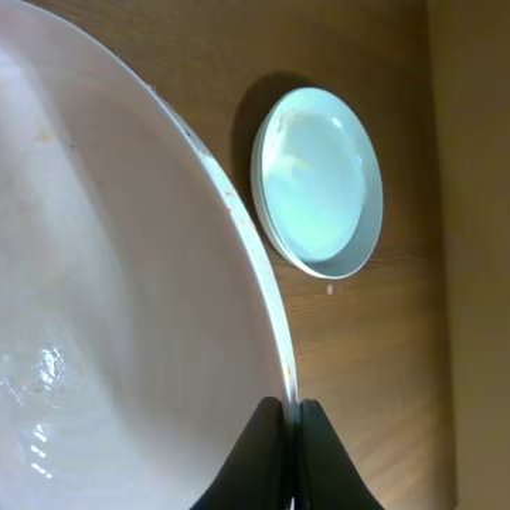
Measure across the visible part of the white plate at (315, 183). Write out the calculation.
Actual size: about 18.5 cm
Edge pixels: (317, 89), (317, 275)
Size in the image = 275 - 89 = 186 px
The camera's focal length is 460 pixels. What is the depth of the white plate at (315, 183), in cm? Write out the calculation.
Depth = focal length * actual size / size in the image = 460 * 18.5 / 186 = 45.8 cm
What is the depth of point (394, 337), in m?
0.58
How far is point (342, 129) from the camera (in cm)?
50.3
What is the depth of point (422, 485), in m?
0.62
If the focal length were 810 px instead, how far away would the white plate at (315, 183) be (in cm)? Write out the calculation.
Depth = focal length * actual size / size in the image = 810 * 18.5 / 186 = 80.6 cm
